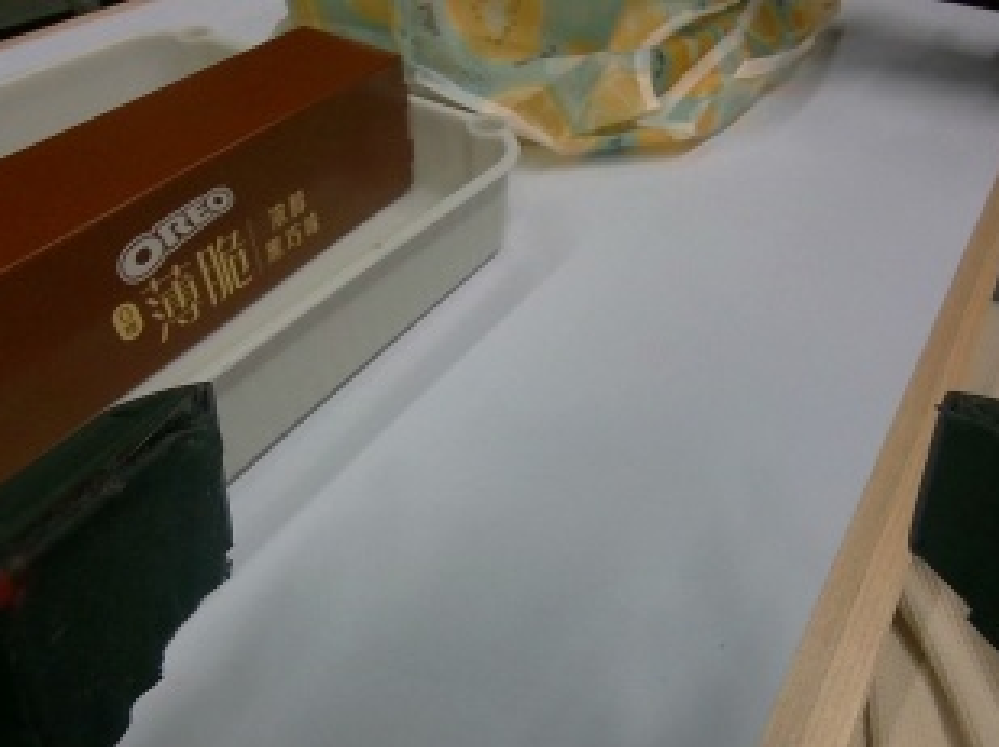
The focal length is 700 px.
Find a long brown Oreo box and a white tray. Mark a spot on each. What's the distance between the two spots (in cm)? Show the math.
Long brown Oreo box: at (17, 292), depth: about 17.2 cm
White tray: at (279, 360), depth: about 18.8 cm
Gap in the image plane: about 6.2 cm
Depth gap = 18.8 - 17.2 = 1.6 cm
Distance = sqrt(gap in the image plane^2 + depth gap^2) = sqrt(6.2^2 + 1.6^2) = 6.4 cm
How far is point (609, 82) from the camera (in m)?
0.312
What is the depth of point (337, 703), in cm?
15.3
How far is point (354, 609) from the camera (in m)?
0.168
